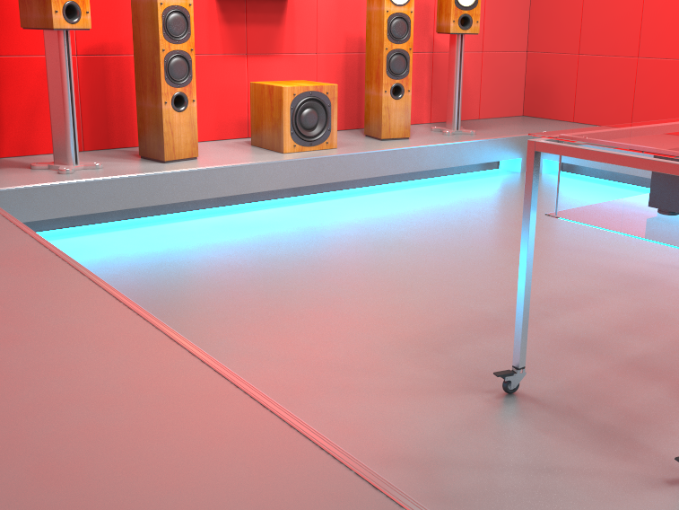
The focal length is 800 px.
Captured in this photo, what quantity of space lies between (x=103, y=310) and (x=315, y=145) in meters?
2.58

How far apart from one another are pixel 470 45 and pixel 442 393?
164 inches

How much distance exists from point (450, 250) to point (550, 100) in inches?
121

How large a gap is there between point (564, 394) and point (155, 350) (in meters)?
1.07

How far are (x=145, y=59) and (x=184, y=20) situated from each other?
27 centimetres

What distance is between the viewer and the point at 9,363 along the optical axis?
168cm

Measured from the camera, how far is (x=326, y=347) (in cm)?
240

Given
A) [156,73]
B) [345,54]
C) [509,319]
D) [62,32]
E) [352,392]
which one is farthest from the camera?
[345,54]

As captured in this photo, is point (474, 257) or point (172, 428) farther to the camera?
point (474, 257)

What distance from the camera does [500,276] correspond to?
3071 millimetres

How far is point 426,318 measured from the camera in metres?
2.64

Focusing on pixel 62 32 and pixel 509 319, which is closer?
pixel 509 319

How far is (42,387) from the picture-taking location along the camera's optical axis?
1.57m

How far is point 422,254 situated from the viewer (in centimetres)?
336

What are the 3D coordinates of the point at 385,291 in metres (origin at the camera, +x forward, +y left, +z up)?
(2.90, -0.17, -0.13)

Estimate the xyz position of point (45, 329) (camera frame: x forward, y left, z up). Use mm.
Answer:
(1858, 672, -171)

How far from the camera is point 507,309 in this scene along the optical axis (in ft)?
8.94

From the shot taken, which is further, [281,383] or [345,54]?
[345,54]

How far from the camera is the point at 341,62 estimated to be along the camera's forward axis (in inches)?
202

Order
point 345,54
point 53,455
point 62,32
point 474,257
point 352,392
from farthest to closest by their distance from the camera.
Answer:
point 345,54 → point 62,32 → point 474,257 → point 352,392 → point 53,455

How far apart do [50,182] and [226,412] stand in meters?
2.32

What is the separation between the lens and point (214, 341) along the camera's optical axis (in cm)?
244

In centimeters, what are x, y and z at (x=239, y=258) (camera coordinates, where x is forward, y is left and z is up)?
(329, 41, -1)
